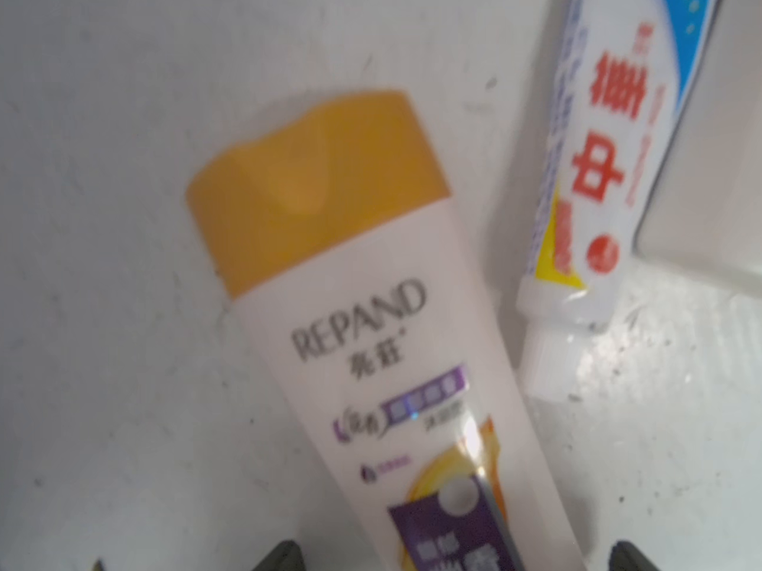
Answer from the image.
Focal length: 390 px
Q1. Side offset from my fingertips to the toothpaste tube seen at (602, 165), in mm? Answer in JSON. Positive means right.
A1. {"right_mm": 29}

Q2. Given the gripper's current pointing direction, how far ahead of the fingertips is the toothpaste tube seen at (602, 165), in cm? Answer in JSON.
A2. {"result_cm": 1.4}

